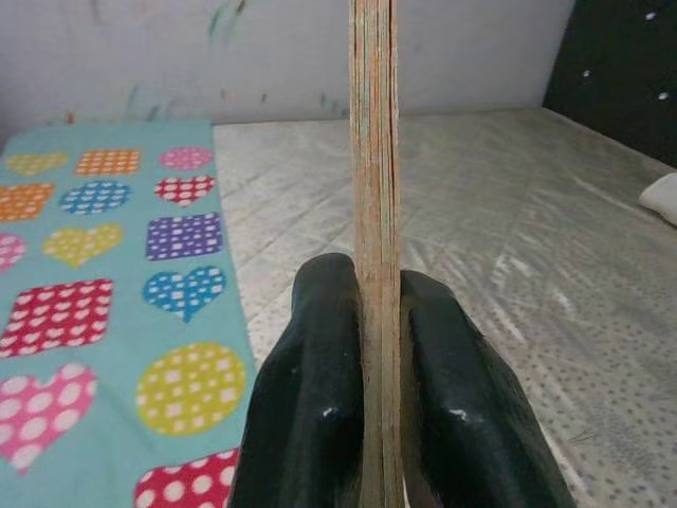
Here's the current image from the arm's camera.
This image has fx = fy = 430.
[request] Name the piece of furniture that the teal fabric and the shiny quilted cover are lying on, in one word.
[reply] bed
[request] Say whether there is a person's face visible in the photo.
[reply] No, there is no face visible in the photo.
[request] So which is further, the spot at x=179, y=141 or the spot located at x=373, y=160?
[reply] the spot at x=179, y=141
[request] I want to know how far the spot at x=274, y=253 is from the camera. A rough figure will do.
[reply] 75 centimetres
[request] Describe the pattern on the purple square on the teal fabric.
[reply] small white squares
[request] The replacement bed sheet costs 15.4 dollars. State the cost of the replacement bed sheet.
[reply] 15.4 dollars
